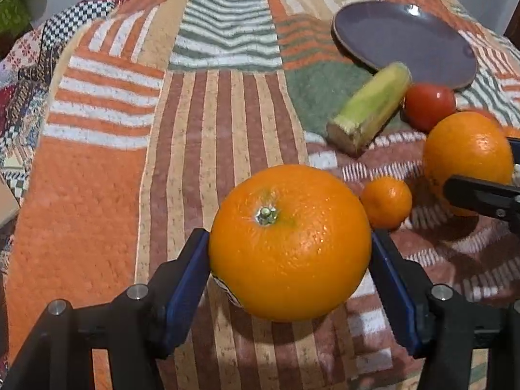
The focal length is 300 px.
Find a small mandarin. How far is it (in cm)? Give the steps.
Position in the image: (385, 202)
Opposite edges: (377, 176), (399, 227)
Size in pixels = √((399 - 377)² + (227 - 176)²) = 56 px
Real size ≈ 3.6 cm
Depth = focal length · real size / size in pixels = 300 · 3.6 / 56 = 19.3 cm
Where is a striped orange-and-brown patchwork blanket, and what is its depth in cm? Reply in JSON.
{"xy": [96, 184], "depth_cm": 18.3}
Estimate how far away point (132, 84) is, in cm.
24.5
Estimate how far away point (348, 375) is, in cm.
12.8
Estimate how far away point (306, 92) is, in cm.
27.9
